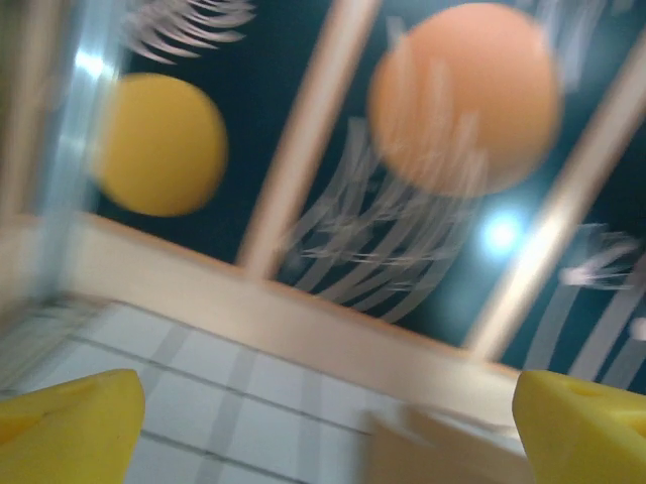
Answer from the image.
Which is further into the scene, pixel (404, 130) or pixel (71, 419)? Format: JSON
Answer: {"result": "pixel (404, 130)"}
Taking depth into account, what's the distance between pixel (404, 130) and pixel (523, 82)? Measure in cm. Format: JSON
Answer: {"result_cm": 15}
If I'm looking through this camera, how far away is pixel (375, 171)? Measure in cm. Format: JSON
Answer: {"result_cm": 51}
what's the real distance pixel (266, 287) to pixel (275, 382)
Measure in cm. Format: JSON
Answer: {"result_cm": 13}
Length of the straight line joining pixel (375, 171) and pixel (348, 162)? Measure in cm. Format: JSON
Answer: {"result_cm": 4}
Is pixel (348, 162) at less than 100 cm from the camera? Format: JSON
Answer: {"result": true}
